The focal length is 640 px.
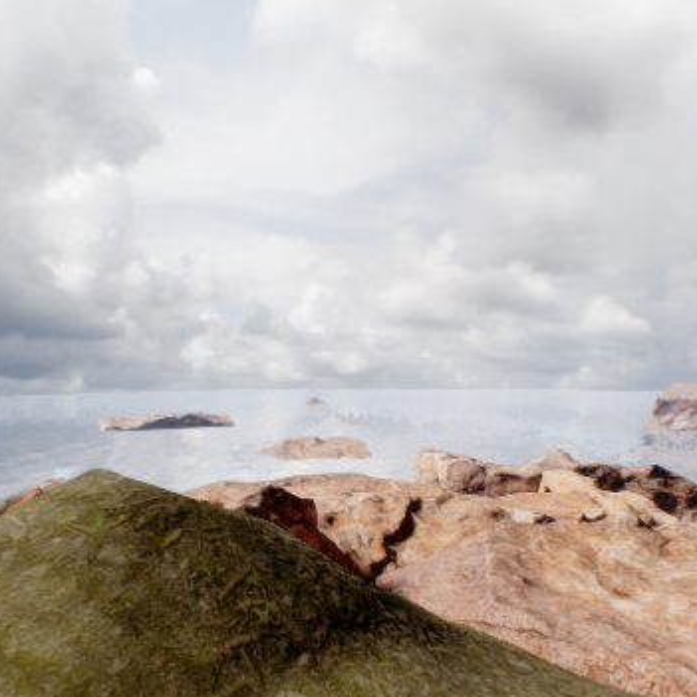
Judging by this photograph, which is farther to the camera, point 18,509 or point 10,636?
point 18,509

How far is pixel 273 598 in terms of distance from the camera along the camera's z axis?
2009 centimetres

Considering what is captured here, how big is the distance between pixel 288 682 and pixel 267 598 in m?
3.58

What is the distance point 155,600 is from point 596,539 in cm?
4660

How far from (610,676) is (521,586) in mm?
13266

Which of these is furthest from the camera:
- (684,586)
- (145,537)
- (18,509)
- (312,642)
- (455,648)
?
(684,586)

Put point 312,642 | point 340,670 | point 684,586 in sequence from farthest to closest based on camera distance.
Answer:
point 684,586 > point 312,642 > point 340,670

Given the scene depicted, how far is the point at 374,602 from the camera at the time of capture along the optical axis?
23997 millimetres

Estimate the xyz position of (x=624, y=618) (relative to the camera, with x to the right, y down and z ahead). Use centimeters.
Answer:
(1575, 1576, 3433)

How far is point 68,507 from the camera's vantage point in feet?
71.3

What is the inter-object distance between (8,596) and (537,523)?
48759 mm

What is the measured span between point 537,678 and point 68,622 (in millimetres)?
19018

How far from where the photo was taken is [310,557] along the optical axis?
2494cm

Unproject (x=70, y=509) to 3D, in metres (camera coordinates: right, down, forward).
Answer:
(-9.85, 5.92, 21.58)

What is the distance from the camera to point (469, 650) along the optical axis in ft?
83.2

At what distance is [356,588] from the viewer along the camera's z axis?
79.2ft

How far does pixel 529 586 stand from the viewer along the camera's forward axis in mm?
41161

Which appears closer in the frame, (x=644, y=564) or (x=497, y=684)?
(x=497, y=684)

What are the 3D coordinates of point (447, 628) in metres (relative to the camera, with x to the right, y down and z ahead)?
(4.54, 13.08, 27.32)

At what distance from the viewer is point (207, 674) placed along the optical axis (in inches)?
623

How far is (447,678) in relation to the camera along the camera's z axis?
20.5 m

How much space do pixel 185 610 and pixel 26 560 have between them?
17.9 ft

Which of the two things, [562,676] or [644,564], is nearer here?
[562,676]
